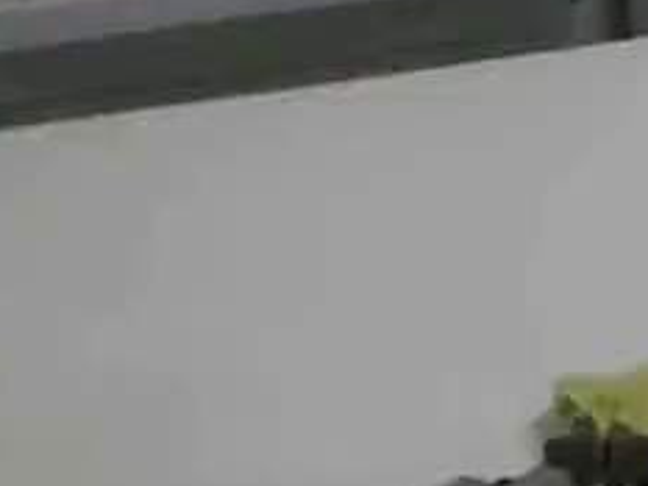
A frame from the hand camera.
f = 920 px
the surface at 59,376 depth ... 0.294 meters
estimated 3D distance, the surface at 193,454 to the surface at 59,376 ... 0.061 meters
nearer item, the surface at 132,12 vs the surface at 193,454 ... the surface at 193,454
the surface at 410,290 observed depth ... 0.297 meters
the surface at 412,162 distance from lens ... 0.372 meters
